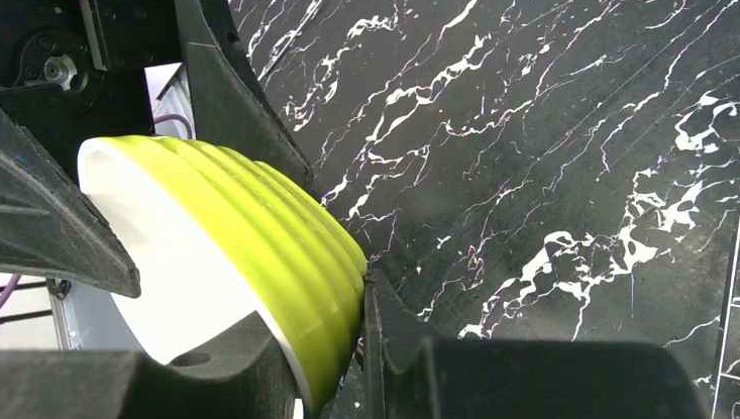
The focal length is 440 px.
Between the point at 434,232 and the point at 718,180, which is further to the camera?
the point at 434,232

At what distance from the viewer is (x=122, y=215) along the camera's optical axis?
0.135 meters

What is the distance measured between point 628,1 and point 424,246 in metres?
0.253

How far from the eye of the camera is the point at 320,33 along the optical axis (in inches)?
21.02

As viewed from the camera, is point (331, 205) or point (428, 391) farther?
point (331, 205)

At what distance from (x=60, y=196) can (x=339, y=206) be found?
1.144ft

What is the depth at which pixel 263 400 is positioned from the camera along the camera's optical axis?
77 mm

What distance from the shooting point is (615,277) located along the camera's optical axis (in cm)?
31.7

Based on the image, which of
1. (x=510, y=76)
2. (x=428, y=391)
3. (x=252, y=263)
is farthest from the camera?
(x=510, y=76)

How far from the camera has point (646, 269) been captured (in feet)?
1.009

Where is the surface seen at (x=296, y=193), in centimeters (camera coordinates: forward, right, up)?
(12.4, -2.1, 0.4)

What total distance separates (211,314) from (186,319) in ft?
0.039

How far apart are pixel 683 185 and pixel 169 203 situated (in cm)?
33.4

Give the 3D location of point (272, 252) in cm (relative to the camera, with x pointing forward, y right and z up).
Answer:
(9.5, -2.1, -1.0)

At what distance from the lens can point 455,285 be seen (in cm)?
38.4

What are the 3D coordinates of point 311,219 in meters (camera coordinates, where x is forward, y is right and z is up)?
(0.115, -0.015, -0.003)

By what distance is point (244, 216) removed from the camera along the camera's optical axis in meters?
0.097

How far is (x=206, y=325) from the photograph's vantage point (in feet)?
0.496

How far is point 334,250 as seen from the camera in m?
0.113

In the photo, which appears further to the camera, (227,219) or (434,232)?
(434,232)

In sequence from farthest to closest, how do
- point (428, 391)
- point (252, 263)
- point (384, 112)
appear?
point (384, 112), point (252, 263), point (428, 391)

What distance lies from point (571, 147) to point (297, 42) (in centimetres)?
36.2

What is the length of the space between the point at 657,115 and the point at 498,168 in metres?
0.119
